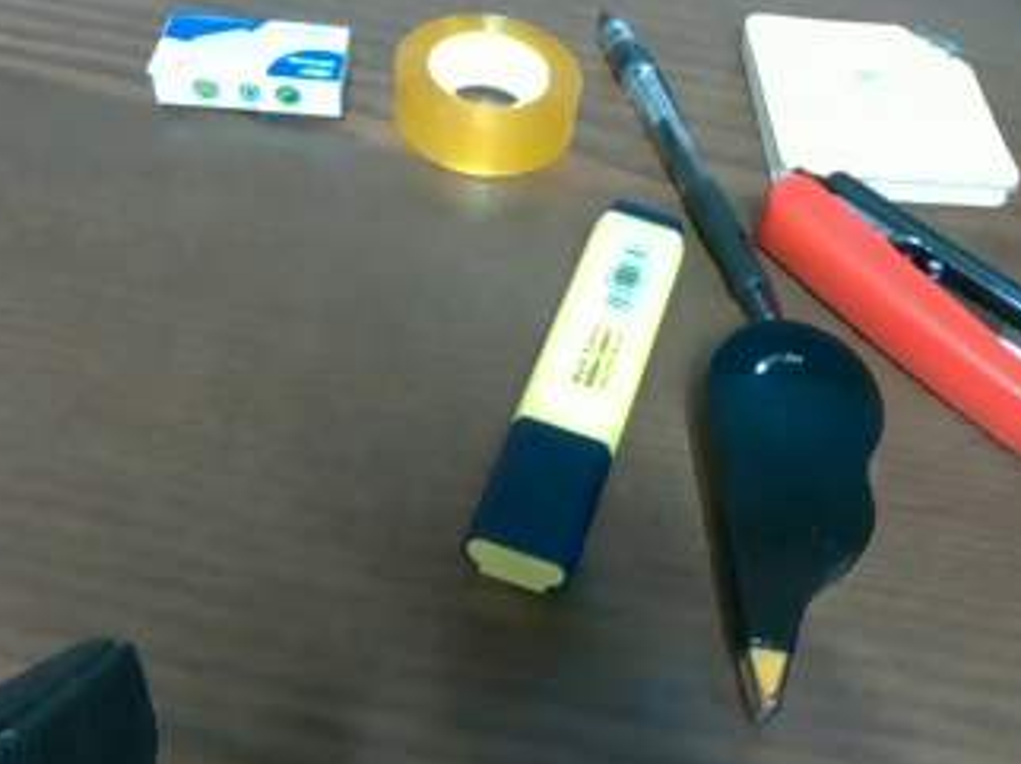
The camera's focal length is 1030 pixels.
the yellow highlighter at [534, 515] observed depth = 22 centimetres
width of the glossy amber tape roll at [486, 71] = 5 centimetres
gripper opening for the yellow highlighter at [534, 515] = 2 centimetres
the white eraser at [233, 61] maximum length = 5 centimetres
